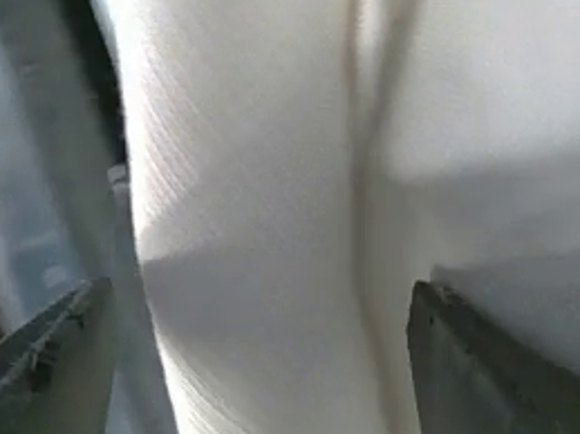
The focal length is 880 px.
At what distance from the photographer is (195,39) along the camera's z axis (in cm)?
14.1

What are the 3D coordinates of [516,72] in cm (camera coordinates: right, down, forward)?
(2.9, -1.9, 11.4)

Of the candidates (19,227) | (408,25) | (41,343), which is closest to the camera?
(41,343)

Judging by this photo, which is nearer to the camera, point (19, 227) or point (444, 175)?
point (444, 175)

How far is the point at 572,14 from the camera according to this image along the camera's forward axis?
0.102m

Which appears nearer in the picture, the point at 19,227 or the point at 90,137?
the point at 90,137

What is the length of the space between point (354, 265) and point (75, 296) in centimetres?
5.4

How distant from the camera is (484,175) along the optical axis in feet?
0.417

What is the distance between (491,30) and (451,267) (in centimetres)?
4.3

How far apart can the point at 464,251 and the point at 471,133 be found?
0.068ft

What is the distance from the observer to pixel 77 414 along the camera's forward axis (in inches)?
4.70

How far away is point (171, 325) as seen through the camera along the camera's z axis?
155 millimetres

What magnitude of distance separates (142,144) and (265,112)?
0.074 ft

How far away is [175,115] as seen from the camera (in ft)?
0.472

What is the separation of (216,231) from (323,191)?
20 mm

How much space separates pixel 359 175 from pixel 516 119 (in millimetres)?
42

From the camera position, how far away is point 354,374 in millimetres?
162

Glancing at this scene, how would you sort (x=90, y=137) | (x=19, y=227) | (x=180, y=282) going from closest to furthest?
1. (x=180, y=282)
2. (x=90, y=137)
3. (x=19, y=227)

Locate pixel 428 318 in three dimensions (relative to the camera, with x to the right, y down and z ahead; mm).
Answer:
(21, 15, 133)

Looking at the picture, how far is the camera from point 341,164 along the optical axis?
0.150 meters

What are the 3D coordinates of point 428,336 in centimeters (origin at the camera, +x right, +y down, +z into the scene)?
(2.1, 1.8, 13.4)

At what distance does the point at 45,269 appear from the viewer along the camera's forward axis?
19.92 inches
